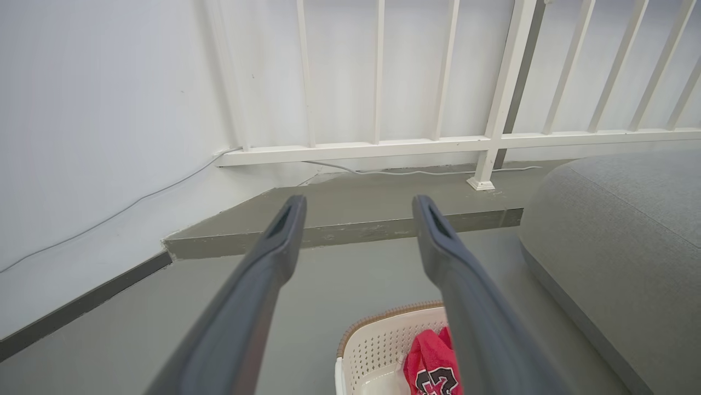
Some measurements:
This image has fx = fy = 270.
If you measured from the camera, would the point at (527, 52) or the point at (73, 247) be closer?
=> the point at (73, 247)
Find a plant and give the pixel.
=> no plant in this image
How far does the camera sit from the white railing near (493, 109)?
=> 83.3 cm
